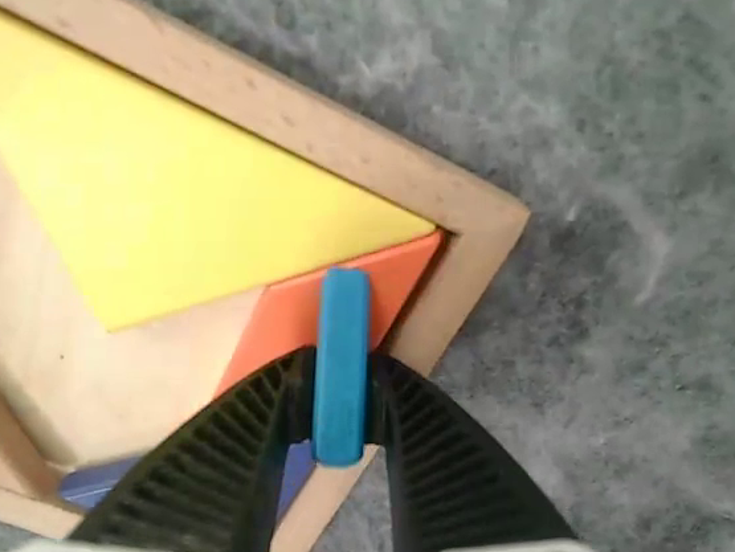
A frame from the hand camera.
> From this vantage point, how far off is the surface at (673, 528)?
~0.153 m
> How far back from the lens is the surface at (457, 388)?
~0.137 m
> Given the surface at (313, 540) and the surface at (476, 299), return the one farther from the camera.
The surface at (313, 540)
> How far does the camera sit from the surface at (518, 303)?
~0.128 m
> Not the pixel distance, the real one: how far is the surface at (313, 540) from the surface at (493, 62)?
~0.115 m
> Looking at this photo, is the surface at (493, 62) or the surface at (466, 388) farther from where the picture was taken?
The surface at (466, 388)
